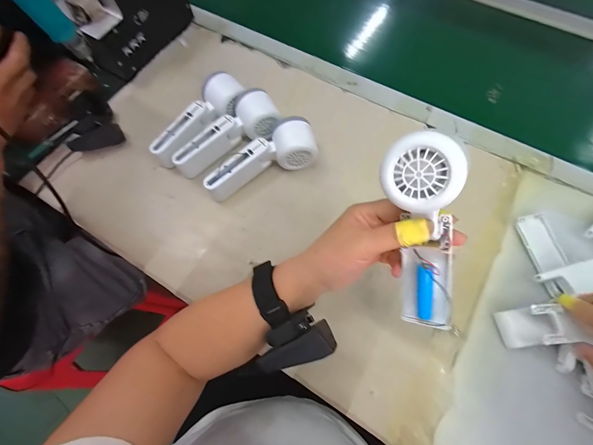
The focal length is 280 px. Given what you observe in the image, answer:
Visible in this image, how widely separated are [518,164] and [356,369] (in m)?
0.364

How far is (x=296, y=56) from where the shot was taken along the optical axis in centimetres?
48.3

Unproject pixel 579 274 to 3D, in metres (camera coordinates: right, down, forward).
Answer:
(0.324, 0.060, 0.317)

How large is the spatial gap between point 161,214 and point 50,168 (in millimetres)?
186

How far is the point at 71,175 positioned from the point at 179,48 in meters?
0.288

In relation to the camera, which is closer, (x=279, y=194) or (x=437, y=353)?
(x=437, y=353)

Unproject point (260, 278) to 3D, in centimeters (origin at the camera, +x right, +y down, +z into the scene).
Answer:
(-3.6, 5.6, 27.4)

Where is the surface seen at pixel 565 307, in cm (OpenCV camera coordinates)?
(28.2, 8.9, 29.1)

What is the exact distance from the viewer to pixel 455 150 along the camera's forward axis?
0.606ft

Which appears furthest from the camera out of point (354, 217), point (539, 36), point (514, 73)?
point (514, 73)

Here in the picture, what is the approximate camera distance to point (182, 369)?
10.81 inches

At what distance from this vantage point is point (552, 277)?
321 millimetres

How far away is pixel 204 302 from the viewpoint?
11.47 inches

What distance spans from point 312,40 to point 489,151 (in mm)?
2089

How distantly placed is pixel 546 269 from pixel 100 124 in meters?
0.614

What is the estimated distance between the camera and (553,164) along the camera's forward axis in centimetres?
40.0

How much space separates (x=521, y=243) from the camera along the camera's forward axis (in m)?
0.354

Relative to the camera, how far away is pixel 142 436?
0.790 feet

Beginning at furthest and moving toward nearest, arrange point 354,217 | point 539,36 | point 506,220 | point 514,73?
point 514,73 > point 539,36 > point 506,220 > point 354,217

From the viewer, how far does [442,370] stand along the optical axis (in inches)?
12.32

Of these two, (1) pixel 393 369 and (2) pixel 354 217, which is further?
(1) pixel 393 369

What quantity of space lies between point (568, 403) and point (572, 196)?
25.3cm
